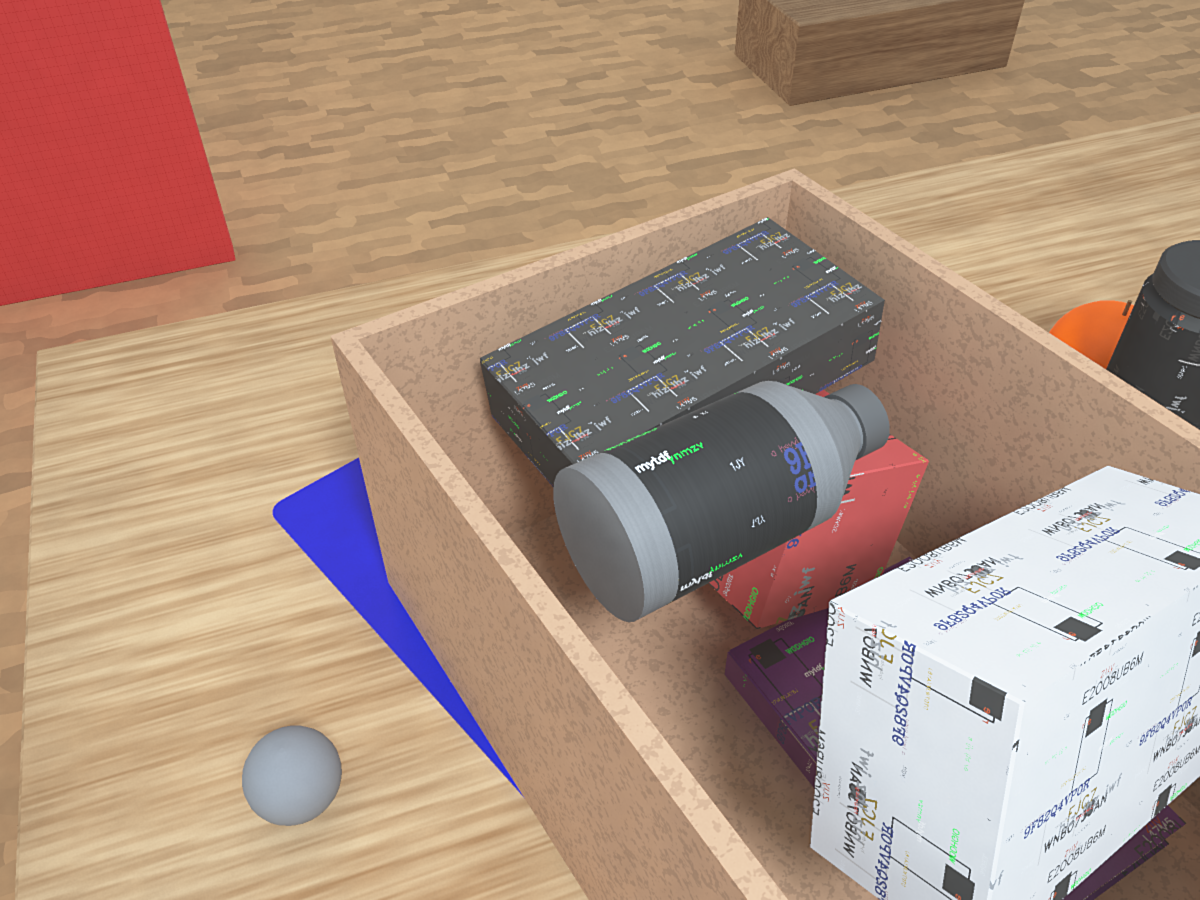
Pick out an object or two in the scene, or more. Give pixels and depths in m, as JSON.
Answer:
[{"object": "bottle", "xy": [711, 490], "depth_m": 0.374}, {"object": "ball", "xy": [291, 775], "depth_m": 0.444}]

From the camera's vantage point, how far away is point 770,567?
18.50 inches

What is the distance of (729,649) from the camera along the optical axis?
20.88 inches

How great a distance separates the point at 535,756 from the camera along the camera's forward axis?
0.42 m

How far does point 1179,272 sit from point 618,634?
334 mm

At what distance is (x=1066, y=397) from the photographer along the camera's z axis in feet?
1.44

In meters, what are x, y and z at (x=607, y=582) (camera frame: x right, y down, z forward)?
(0.003, 0.050, 0.393)

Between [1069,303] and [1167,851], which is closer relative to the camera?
[1167,851]

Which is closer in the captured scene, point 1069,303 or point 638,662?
point 638,662

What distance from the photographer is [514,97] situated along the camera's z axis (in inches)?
110.11

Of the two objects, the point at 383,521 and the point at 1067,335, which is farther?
the point at 1067,335

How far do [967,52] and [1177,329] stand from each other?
103.52 inches

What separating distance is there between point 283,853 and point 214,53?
9.949 ft

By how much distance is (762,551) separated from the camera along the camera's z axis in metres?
0.40

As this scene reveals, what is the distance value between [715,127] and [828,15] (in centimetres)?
39.7

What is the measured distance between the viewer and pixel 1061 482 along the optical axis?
46.1 centimetres

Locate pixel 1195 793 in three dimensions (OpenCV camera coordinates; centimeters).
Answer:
(26.7, 15.4, 46.5)

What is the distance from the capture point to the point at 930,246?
0.80m
